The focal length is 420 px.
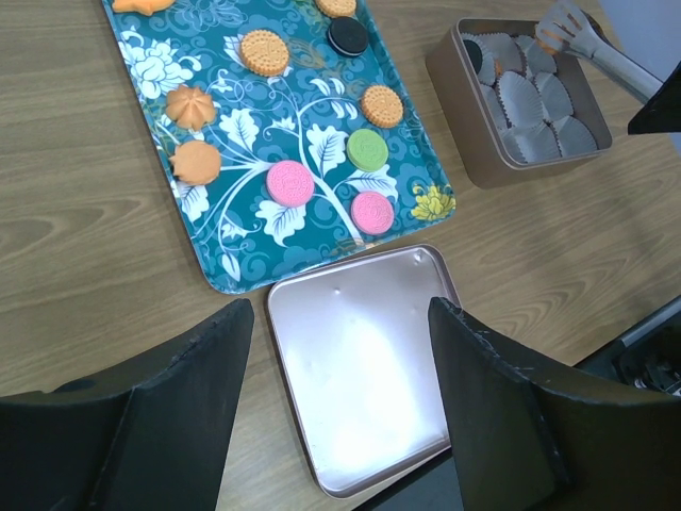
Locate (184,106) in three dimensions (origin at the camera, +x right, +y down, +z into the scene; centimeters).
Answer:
(-13.8, -13.1, 35.8)

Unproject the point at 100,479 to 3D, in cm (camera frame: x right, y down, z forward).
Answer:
(-3.7, 3.3, 6.2)

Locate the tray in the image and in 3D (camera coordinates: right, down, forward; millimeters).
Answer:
(309, 236), at (-32, -20, 379)

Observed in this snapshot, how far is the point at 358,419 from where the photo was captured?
35.8 cm

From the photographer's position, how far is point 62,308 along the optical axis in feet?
0.978

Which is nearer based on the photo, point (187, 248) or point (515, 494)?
point (515, 494)

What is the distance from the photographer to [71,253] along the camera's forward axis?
309 millimetres

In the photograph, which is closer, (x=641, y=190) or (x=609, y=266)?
(x=609, y=266)

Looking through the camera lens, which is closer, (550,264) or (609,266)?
(550,264)

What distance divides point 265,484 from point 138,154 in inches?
11.22

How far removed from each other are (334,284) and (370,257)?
1.82 inches

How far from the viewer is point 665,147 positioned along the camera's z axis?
643mm

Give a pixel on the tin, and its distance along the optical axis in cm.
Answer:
(467,117), 45.7 cm

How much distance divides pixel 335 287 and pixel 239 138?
0.162 meters

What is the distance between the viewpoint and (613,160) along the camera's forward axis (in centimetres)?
58.7

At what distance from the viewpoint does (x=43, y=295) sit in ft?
0.970

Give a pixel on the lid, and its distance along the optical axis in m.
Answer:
[362, 405], 0.362 m

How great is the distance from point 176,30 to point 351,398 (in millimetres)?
372

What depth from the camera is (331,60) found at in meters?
0.440

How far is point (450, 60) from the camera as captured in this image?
0.461 m
